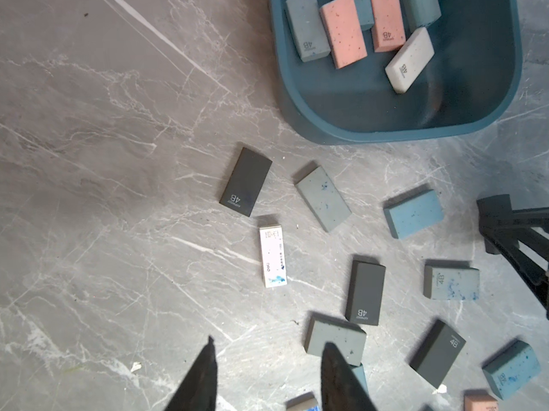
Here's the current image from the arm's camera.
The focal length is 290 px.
The vertical direction in the picture that takes the pink eraser at pixel 338,12 to the small printed box at pixel 270,232 is down.
With respect to the pink eraser at pixel 338,12, the dark eraser at pixel 247,177 is positioned to the left in the frame.
Looking at the image, the pink eraser at pixel 338,12 is positioned relative to the dark eraser at pixel 247,177 in this vertical direction: up.
